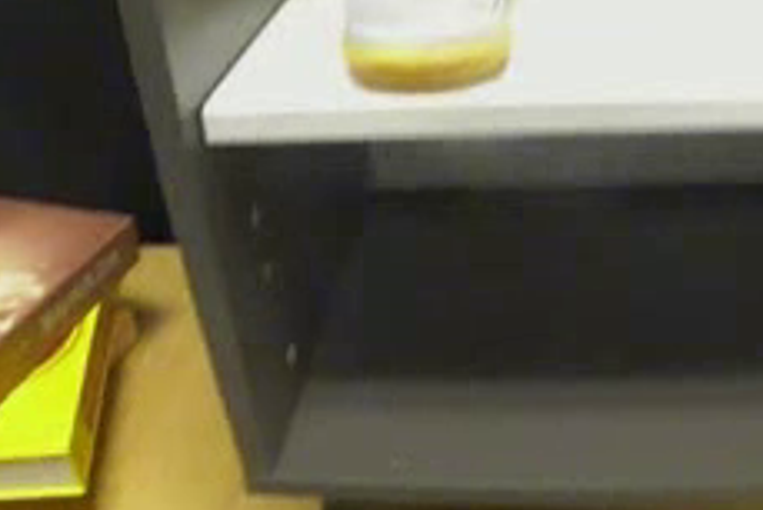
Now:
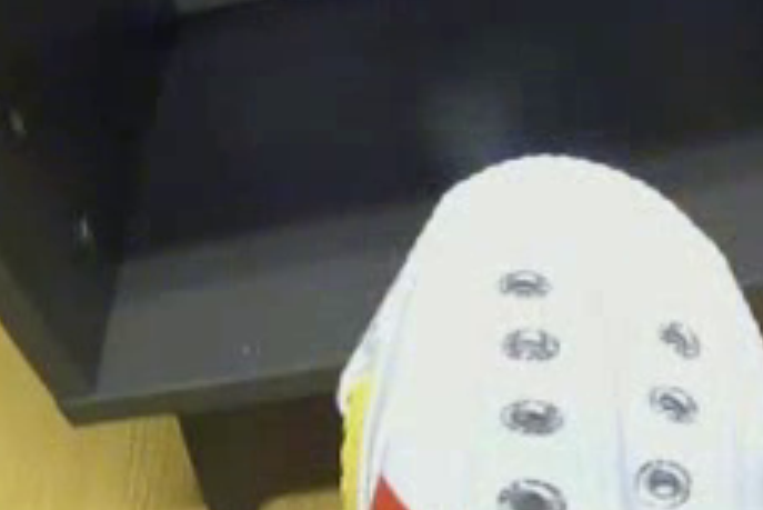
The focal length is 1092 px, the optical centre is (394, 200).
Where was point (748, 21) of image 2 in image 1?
out of view
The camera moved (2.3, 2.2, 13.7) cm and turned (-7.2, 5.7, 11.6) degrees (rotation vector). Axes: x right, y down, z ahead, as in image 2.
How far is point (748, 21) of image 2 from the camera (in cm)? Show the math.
Same point in image 1: out of view, so can't triangulate
Depth: about 46.1 cm
